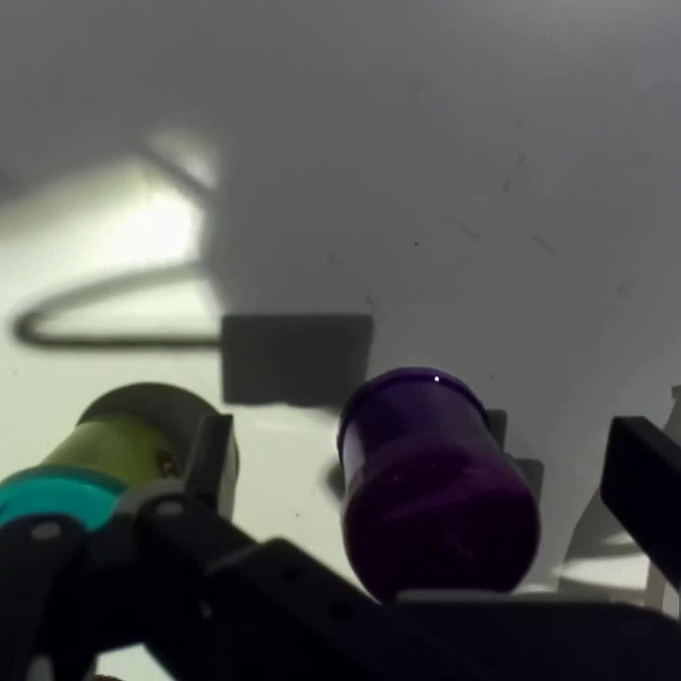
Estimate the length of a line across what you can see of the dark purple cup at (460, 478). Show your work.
True span ≈ 4.0 cm
Endpoints: (345, 487), (523, 474)
Span in the image = sqrt((523 - 345)^2 + (487 - 474)^2) = 178 px
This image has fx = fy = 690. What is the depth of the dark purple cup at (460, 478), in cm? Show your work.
Distance = focal length * true span / span in the image = 690 * 4.0 / 178 = 15.5 cm
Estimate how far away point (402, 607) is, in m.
0.094
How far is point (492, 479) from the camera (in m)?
0.153
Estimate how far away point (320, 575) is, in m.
0.092
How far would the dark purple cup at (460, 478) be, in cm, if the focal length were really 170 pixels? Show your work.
Distance = focal length * true span / span in the image = 170 * 4.0 / 178 = 3.8 cm
